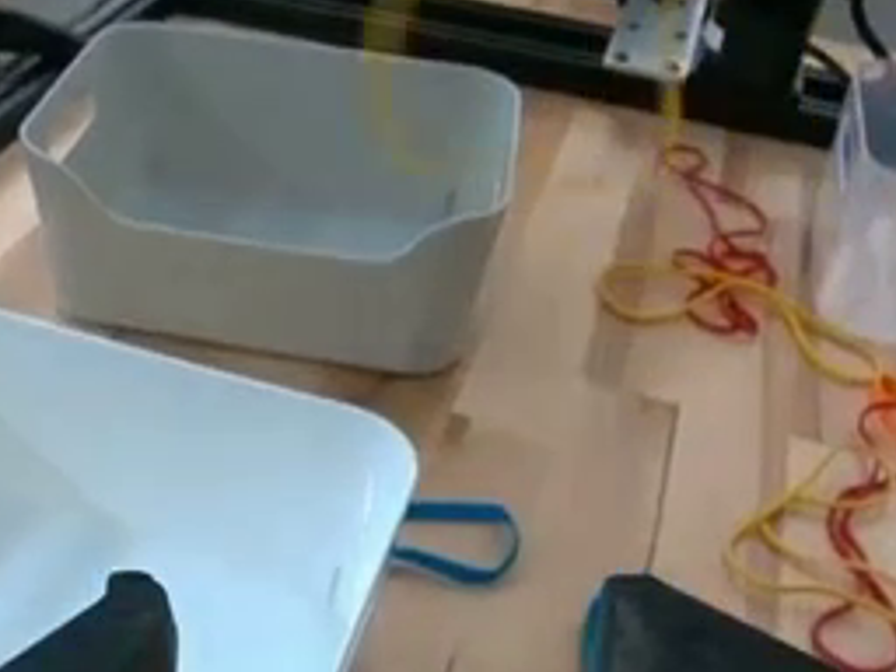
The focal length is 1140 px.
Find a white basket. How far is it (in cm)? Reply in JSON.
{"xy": [267, 173], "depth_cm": 56.1}
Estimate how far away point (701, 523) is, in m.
0.419
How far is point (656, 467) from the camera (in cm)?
44.1
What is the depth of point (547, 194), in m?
0.598
